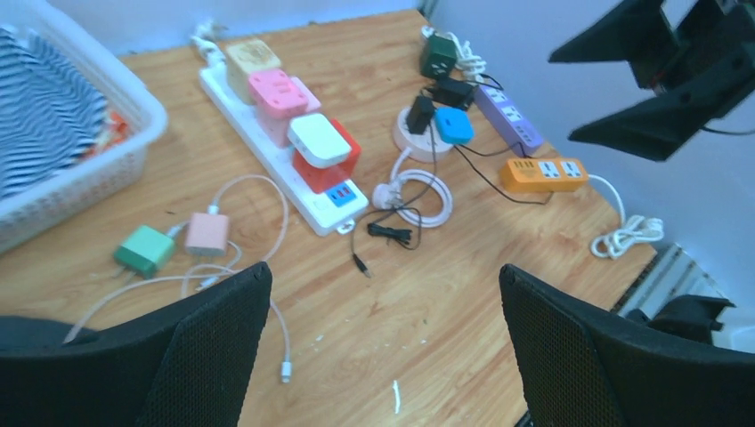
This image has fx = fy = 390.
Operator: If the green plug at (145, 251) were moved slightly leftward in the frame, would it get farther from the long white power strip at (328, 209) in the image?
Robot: yes
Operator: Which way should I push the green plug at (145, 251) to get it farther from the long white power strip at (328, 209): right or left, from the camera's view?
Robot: left
